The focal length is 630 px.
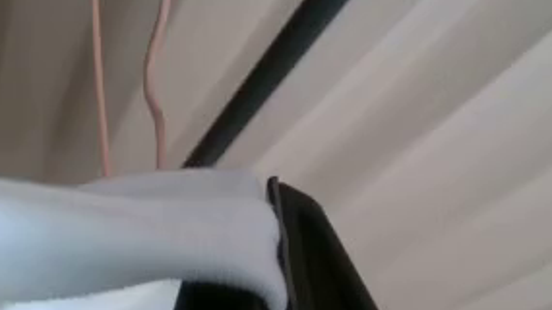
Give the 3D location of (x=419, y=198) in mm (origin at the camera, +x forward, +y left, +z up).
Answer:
(1109, -243, -78)

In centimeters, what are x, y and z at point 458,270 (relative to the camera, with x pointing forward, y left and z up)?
(125.1, -35.2, -22.7)

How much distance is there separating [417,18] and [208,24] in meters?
0.280

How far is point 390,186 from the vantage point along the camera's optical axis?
1098mm

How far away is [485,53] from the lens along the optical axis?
0.866 m

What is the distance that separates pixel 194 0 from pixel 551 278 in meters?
0.829

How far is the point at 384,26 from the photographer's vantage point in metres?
0.857

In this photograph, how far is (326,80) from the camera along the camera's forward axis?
0.937m

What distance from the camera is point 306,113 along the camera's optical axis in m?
0.999

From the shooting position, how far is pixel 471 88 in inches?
35.86

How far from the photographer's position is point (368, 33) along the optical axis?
2.839 feet

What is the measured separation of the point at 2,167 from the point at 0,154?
0.032 metres

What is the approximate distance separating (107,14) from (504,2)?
53.3 centimetres

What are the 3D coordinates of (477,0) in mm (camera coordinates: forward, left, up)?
(821, -242, 183)

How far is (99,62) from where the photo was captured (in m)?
0.980

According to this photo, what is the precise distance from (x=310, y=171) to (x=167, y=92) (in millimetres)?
282

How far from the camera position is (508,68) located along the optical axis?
87.5 cm

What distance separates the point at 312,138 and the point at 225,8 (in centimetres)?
27.0
